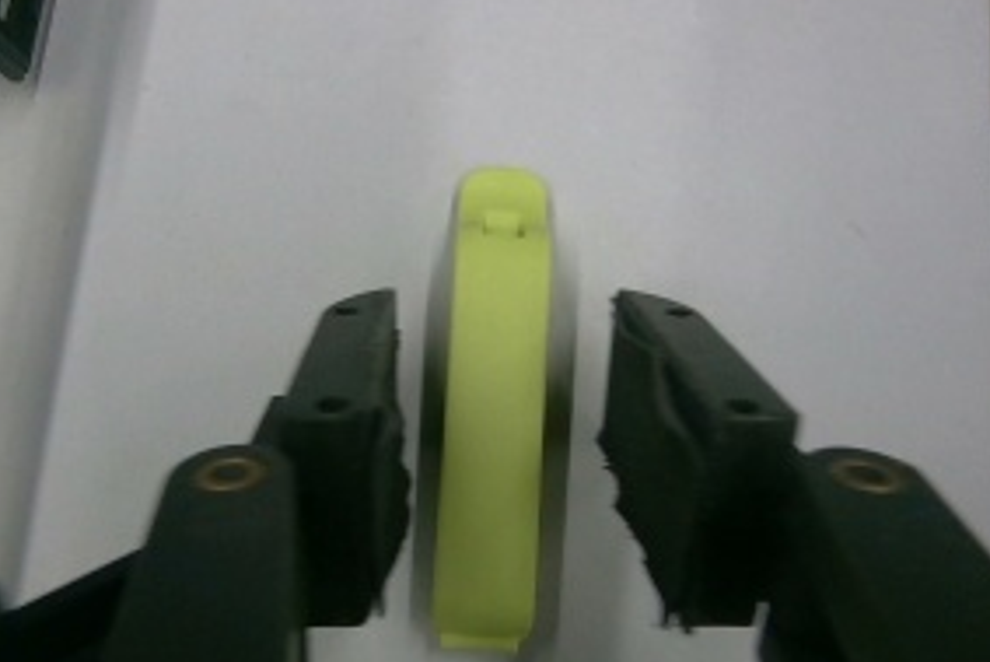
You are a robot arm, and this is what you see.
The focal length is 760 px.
How long is the small yellow-green clip @ column 501, row 236, in millimeters? A rough figure will do. Digits only. 63
For a 30 millimetres opening, is the small yellow-green clip @ column 501, row 236 narrow enough? (Y/N) Y
